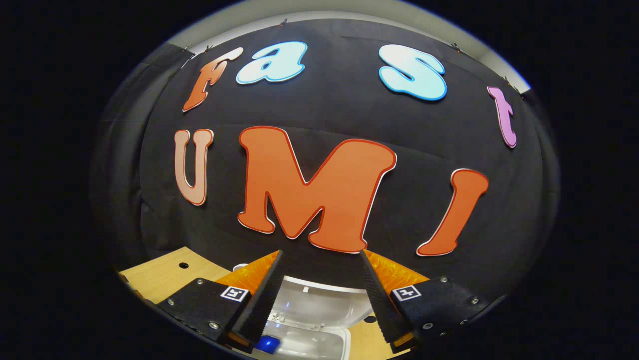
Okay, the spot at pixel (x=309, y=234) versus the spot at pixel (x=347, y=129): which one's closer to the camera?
The spot at pixel (x=347, y=129)
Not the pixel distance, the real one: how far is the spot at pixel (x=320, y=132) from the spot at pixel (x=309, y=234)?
Around 0.246 meters
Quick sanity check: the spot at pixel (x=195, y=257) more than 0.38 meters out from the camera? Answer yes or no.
Yes
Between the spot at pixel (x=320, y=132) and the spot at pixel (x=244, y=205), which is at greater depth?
The spot at pixel (x=244, y=205)
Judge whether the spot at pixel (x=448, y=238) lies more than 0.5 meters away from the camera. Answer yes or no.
No
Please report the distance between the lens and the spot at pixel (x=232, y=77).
Around 0.307 meters
